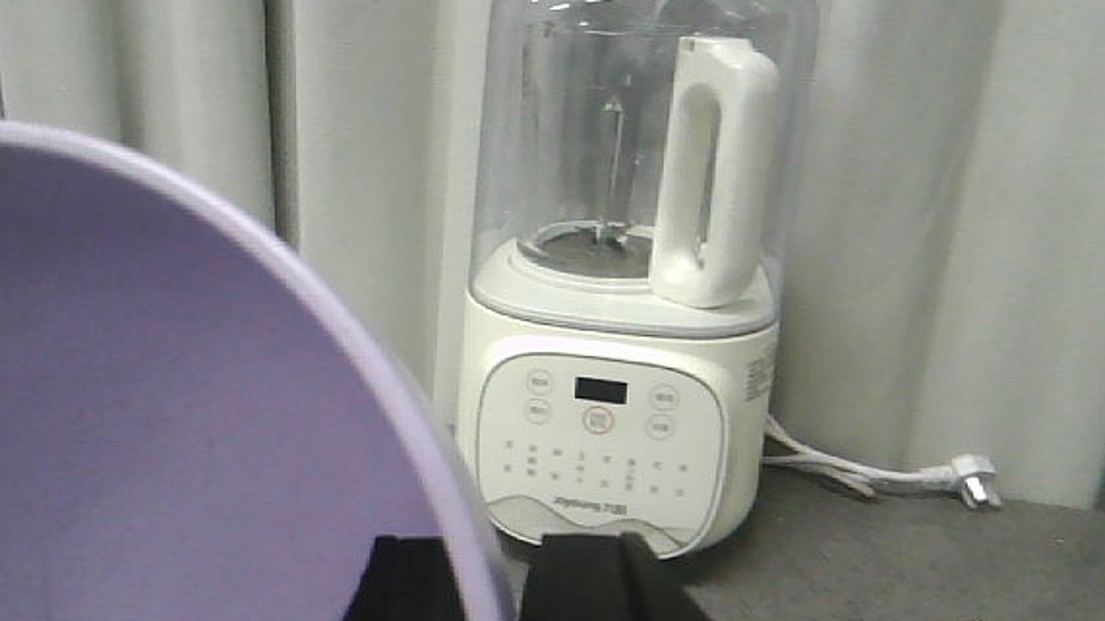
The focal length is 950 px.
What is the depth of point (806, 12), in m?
0.532
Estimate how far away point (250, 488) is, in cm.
14.6
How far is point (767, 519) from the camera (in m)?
0.679
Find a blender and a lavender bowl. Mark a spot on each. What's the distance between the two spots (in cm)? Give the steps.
Blender: pixel (633, 304), depth ~ 56.9 cm
Lavender bowl: pixel (122, 500), depth ~ 15.3 cm
Difference in the image plane ~ 14.4 cm
Depth difference = 56.9 - 15.3 = 41.6 cm
Straight-line distance = sqrt(difference in the image plane**2 + depth difference**2) = sqrt(14.4**2 + 41.6**2) = 44.0 cm
